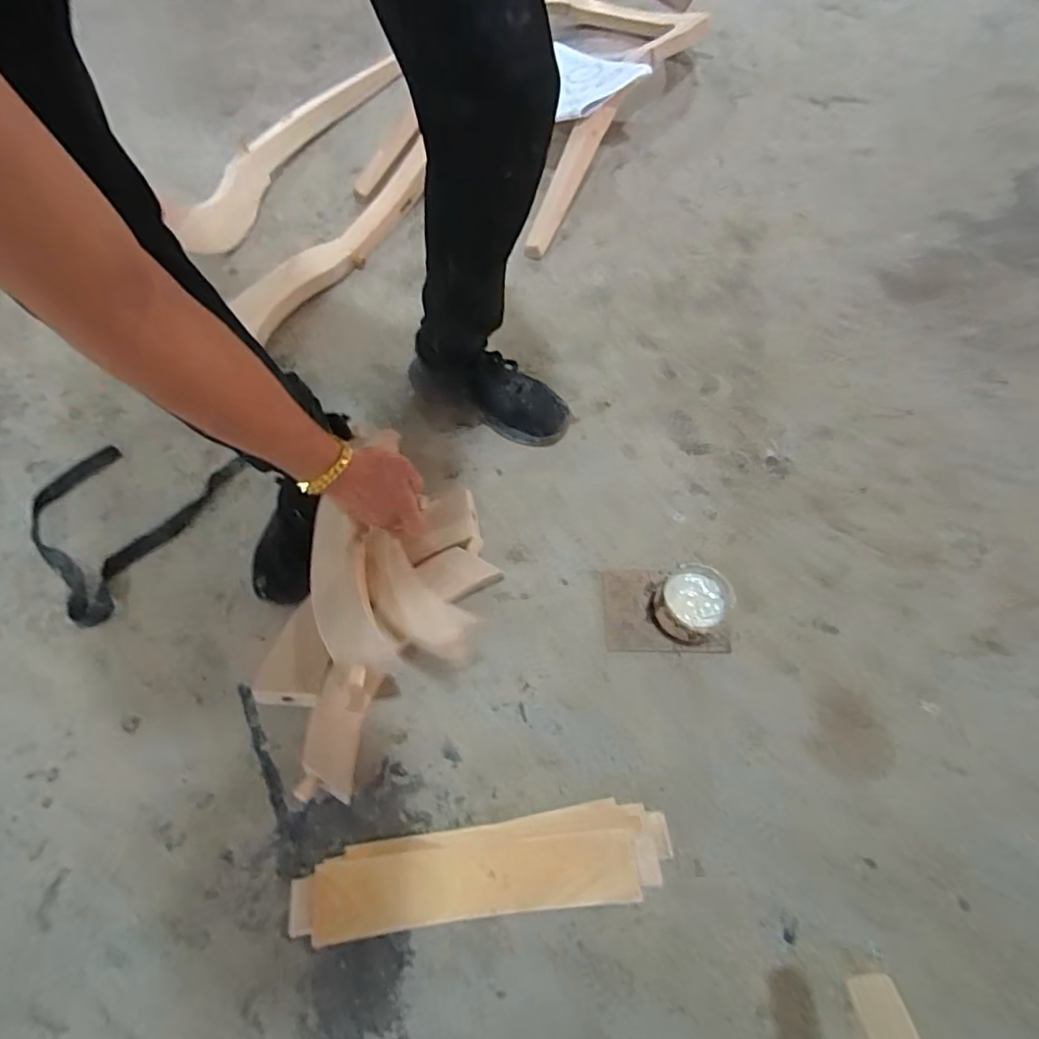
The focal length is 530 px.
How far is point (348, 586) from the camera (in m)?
0.56
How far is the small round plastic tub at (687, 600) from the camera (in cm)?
62.6
